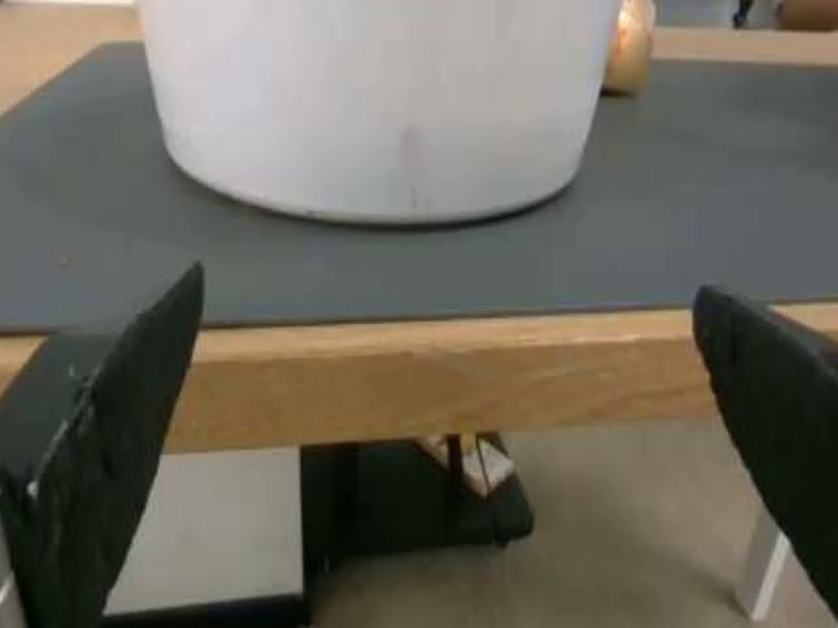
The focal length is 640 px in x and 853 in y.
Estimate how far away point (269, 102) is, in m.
0.220
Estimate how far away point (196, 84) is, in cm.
22.9
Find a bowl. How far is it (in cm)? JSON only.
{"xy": [373, 28], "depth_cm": 20.7}
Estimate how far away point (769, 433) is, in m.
0.104
